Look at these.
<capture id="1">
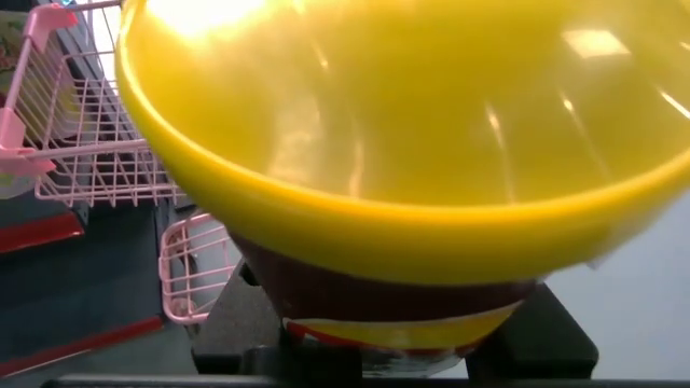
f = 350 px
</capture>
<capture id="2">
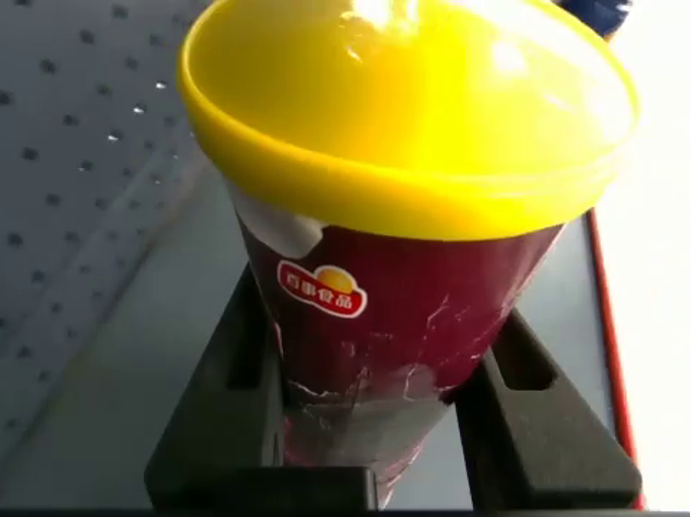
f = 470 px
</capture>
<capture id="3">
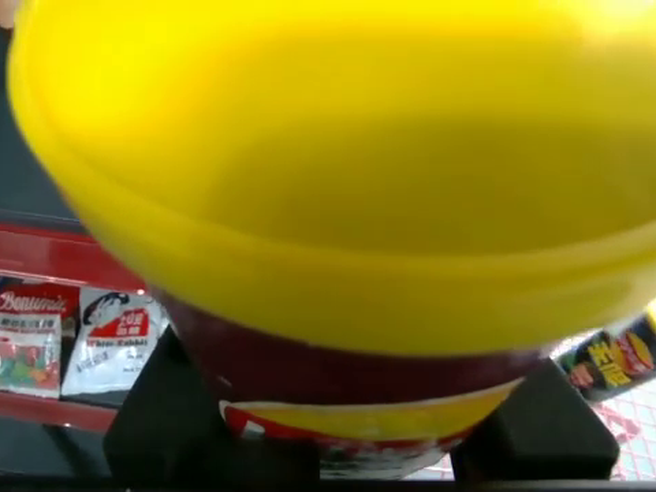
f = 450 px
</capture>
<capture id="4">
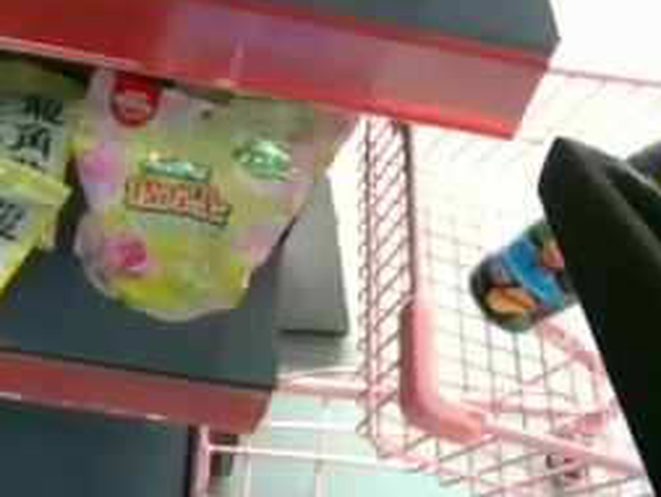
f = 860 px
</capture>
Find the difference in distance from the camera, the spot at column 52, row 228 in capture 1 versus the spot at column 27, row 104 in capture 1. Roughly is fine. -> 12 cm
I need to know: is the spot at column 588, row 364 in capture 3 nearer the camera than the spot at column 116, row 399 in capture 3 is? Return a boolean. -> true
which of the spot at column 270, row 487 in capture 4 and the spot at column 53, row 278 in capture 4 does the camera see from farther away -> the spot at column 270, row 487 in capture 4
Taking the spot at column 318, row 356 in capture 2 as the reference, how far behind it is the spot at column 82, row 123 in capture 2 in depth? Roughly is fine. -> 14 cm
